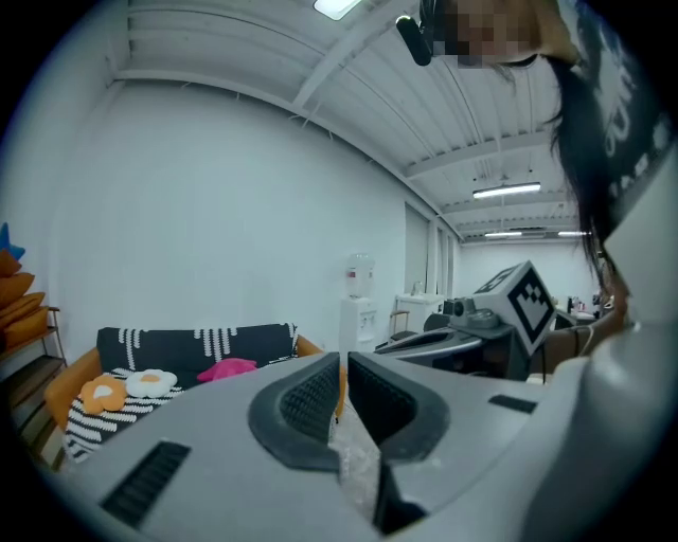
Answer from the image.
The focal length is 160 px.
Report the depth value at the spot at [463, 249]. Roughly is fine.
492 cm
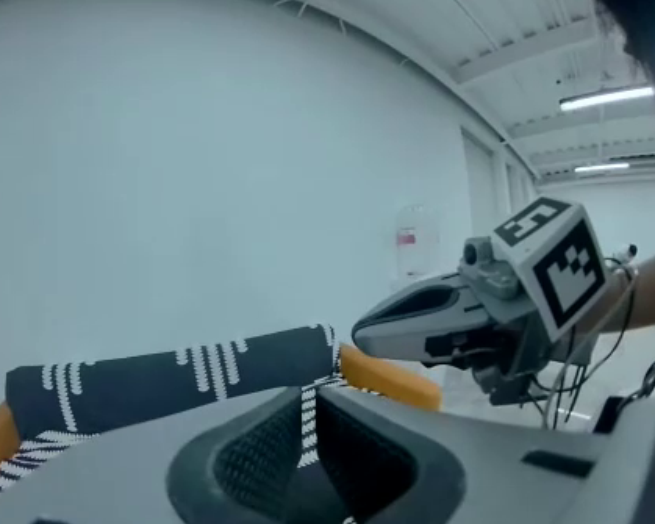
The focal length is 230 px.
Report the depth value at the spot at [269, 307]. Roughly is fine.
114 cm
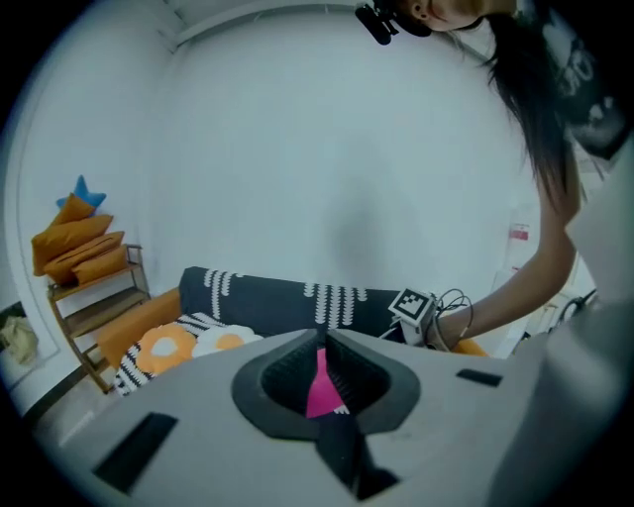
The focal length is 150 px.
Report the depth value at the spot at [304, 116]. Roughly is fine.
60 cm
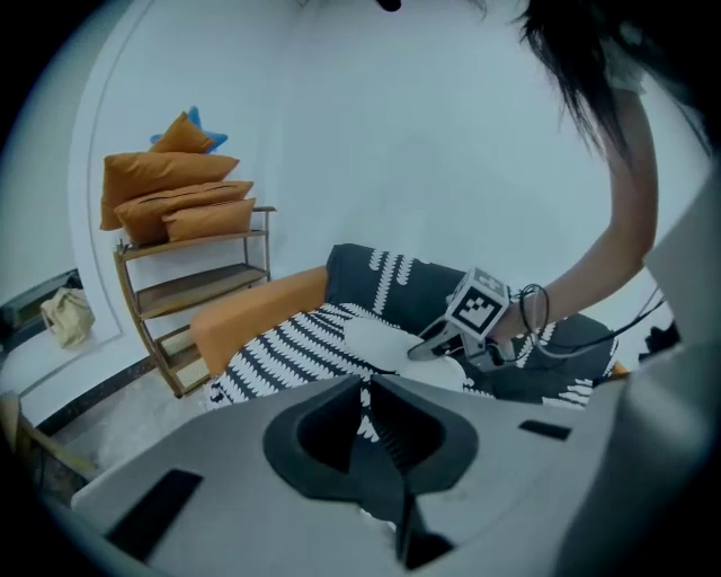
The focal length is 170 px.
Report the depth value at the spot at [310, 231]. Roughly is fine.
90 cm
